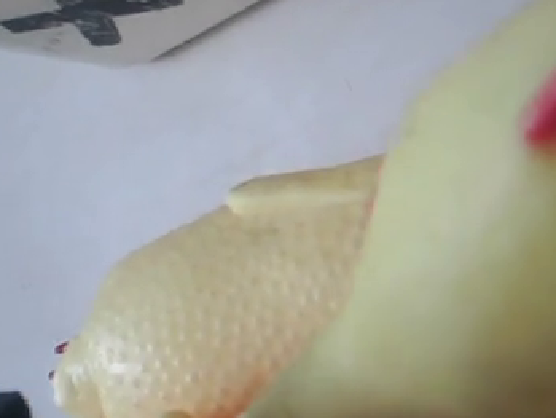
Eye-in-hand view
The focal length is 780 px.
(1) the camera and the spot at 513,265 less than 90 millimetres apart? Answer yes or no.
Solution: yes
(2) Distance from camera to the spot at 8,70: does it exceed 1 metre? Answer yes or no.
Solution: no
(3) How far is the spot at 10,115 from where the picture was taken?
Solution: around 43.1 centimetres
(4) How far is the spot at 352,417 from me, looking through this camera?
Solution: around 10.3 centimetres
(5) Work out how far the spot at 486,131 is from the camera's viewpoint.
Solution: around 7.2 centimetres
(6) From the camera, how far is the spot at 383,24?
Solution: around 25.7 centimetres
